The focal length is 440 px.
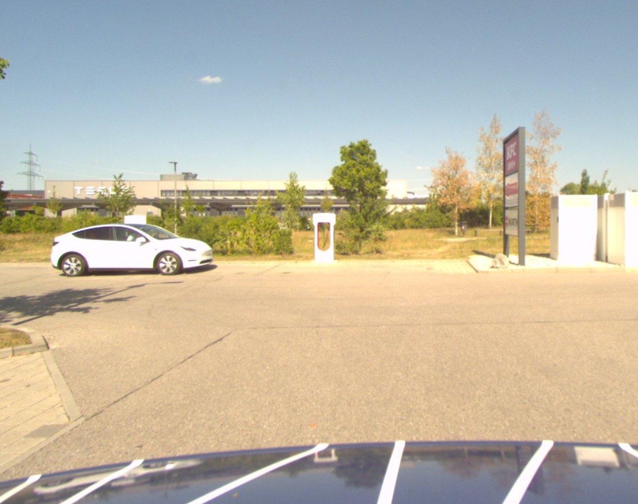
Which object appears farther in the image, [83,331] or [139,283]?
[139,283]

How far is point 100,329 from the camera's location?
785 cm

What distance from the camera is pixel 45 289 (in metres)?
13.1

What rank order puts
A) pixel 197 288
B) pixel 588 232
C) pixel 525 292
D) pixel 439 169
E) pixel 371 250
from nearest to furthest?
1. pixel 525 292
2. pixel 197 288
3. pixel 588 232
4. pixel 371 250
5. pixel 439 169

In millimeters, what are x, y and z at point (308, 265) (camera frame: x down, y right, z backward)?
(473, -215, -16412)

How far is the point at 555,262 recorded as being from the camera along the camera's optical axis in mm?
14009

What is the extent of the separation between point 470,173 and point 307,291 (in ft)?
75.9

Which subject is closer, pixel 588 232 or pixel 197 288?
pixel 197 288

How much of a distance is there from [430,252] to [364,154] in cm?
635

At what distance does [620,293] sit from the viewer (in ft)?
27.2

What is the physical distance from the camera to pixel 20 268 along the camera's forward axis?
1880 cm

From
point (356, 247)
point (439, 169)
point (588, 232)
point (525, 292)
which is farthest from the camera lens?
point (439, 169)

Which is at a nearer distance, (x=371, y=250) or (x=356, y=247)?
(x=356, y=247)

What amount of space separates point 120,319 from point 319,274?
7.00m

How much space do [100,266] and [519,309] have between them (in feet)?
41.1

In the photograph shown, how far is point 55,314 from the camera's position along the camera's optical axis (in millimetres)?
9232

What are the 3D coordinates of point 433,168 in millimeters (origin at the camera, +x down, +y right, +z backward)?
(-6192, 8648, -30863)

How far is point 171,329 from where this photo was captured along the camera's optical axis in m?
7.51

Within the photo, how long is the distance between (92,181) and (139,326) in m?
88.6

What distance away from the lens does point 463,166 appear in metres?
30.5

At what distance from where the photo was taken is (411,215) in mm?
39177

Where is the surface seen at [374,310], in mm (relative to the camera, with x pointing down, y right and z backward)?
(1074, 1102, -8031)

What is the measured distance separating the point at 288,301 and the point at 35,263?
1401cm
